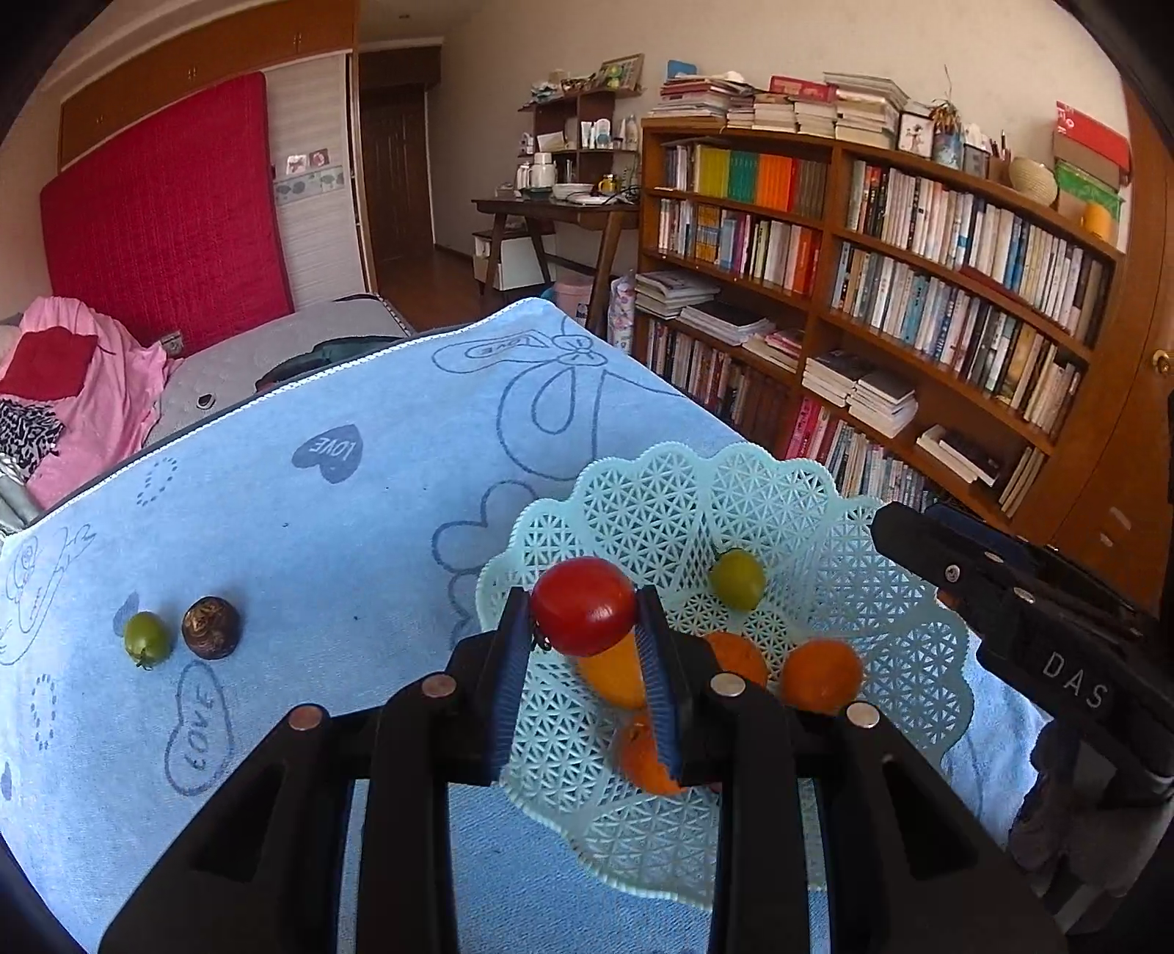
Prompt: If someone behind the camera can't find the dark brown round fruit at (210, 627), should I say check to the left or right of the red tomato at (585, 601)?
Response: left

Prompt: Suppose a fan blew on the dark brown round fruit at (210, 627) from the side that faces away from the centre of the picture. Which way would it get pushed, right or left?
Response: right

